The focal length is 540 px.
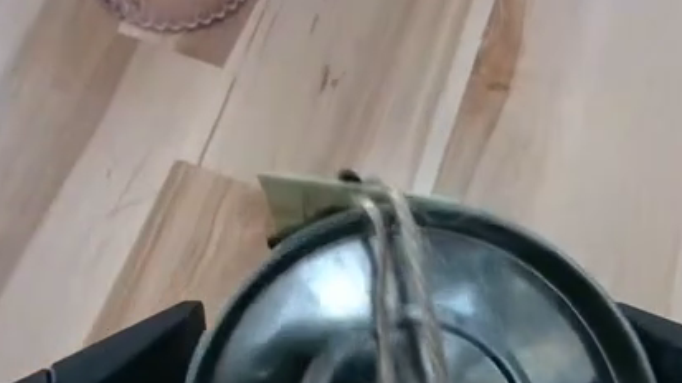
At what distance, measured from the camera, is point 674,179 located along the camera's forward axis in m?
0.195

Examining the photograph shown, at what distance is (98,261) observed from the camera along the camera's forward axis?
6.86 inches

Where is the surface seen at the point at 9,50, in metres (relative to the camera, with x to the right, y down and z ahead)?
(-0.121, -0.051, 0.201)

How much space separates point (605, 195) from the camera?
0.191m

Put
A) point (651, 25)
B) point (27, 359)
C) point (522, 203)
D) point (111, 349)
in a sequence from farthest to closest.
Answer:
1. point (651, 25)
2. point (522, 203)
3. point (27, 359)
4. point (111, 349)

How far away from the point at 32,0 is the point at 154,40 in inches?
1.96

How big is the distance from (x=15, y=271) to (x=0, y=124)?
0.054 m

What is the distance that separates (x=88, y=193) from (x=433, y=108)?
125 millimetres

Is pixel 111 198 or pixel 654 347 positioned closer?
pixel 654 347

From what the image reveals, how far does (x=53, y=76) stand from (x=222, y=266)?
9.5cm

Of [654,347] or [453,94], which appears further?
[453,94]

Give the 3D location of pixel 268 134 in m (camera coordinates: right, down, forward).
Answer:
(-0.026, -0.020, 0.194)

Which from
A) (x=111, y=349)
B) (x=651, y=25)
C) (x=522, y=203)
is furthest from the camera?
(x=651, y=25)

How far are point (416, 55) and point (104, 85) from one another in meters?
0.116

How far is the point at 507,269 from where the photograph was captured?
0.086 meters

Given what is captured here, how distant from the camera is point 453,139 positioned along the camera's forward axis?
0.196 metres

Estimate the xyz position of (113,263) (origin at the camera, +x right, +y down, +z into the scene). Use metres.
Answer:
(-0.074, 0.024, 0.174)

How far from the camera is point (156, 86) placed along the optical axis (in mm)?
198

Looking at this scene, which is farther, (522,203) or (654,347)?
(522,203)

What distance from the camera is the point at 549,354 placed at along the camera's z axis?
82 millimetres

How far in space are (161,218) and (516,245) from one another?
0.425 feet

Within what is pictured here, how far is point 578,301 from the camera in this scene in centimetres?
8.4

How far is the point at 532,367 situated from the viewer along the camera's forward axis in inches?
3.22
